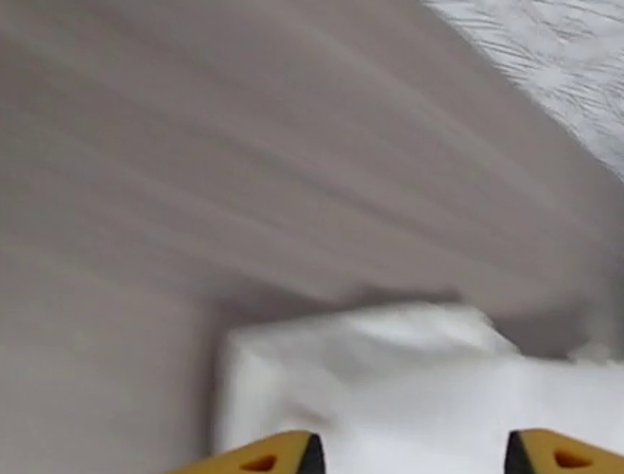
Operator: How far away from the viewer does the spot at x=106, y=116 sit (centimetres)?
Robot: 17.4 centimetres
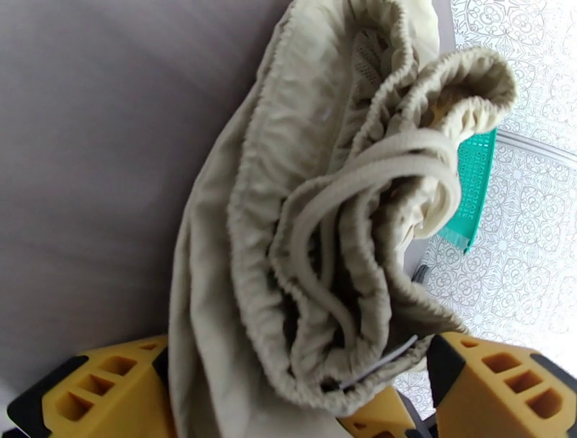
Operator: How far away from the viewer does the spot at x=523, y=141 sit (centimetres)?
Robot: 66.2 centimetres
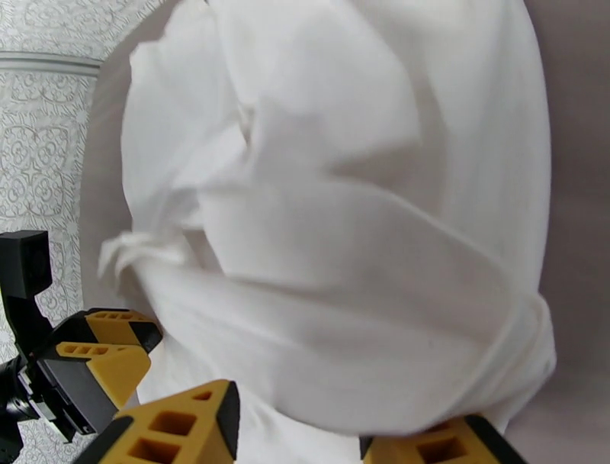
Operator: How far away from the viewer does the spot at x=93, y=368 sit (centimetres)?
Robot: 13.4 centimetres
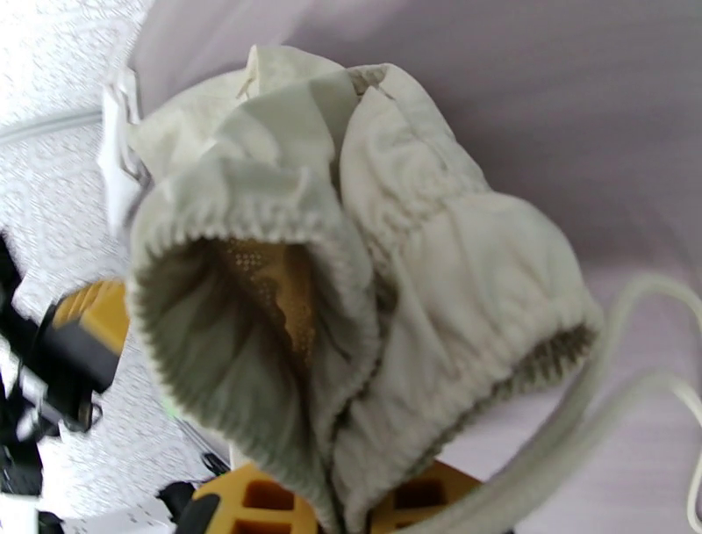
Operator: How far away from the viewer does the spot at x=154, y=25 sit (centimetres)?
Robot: 34.0 centimetres
